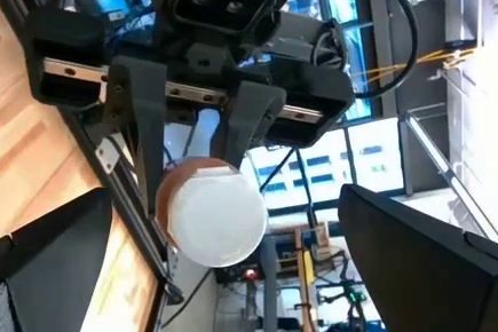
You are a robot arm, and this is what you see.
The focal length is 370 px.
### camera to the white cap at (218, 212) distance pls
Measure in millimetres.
Around 101 millimetres.

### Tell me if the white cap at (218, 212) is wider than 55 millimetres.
No.

